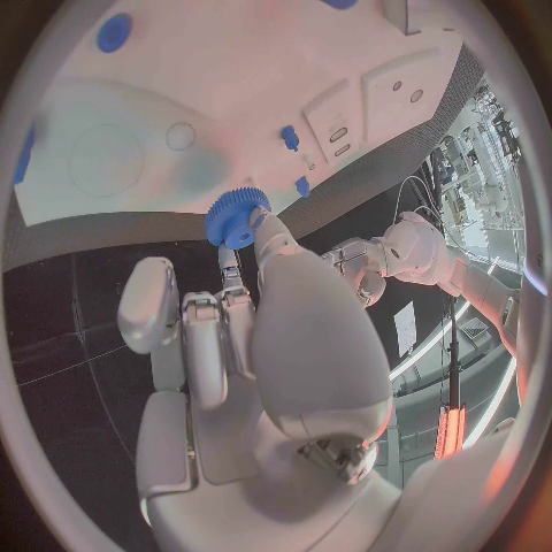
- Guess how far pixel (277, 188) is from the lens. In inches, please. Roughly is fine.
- About 9 inches.
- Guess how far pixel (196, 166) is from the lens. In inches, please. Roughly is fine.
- About 5 inches.
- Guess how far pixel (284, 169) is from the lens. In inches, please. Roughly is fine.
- About 8 inches.
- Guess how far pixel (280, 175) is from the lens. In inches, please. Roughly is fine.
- About 8 inches.
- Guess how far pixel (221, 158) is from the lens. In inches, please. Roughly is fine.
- About 5 inches.
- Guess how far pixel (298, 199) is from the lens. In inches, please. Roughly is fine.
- About 12 inches.
